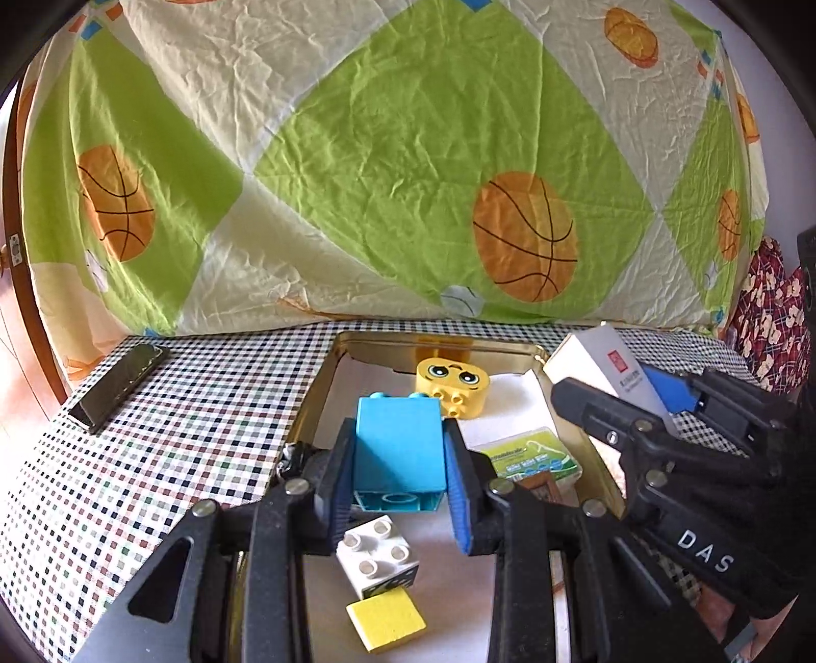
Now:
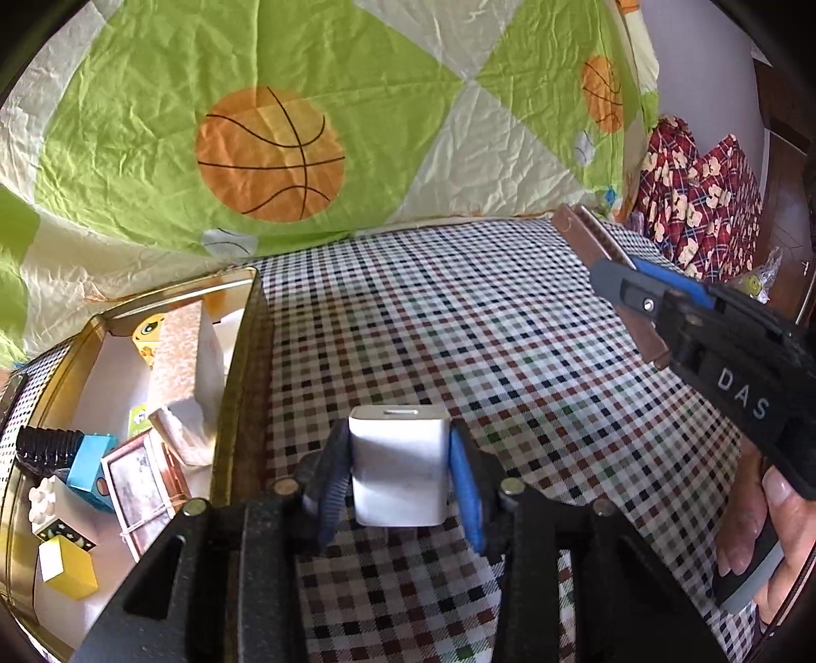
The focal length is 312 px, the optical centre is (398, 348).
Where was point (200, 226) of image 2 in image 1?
[452, 279]
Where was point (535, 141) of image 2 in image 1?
[684, 268]
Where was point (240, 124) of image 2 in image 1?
[515, 203]
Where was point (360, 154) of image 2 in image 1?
[586, 260]
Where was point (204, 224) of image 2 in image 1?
[457, 279]
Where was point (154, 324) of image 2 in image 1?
[443, 369]
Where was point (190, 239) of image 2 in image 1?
[433, 286]
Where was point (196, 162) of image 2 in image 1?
[471, 220]
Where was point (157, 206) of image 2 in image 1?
[419, 244]
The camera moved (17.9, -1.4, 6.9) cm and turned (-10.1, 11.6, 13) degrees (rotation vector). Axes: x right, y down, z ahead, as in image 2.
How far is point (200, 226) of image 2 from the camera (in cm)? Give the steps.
Same point in image 1: (452, 279)
Lens distortion: too large to triangulate
Depth ≈ 26.8 cm
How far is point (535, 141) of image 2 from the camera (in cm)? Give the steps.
Same point in image 1: (684, 268)
Lens distortion: too large to triangulate
Depth ≈ 34.8 cm
